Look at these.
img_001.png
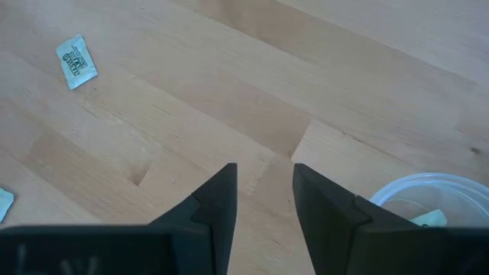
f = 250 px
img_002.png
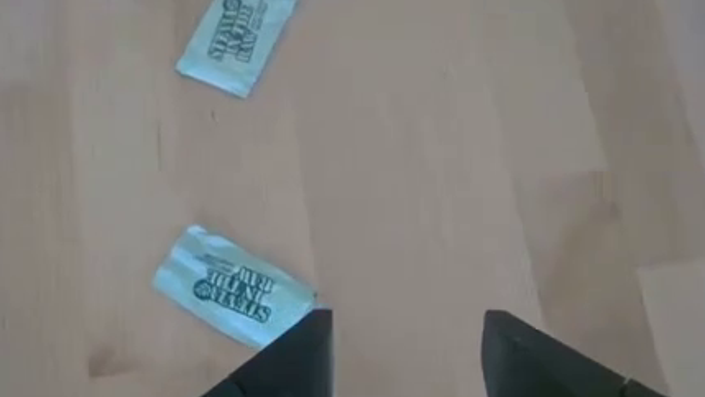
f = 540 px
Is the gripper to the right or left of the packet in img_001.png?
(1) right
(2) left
2
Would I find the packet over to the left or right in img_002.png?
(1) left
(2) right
1
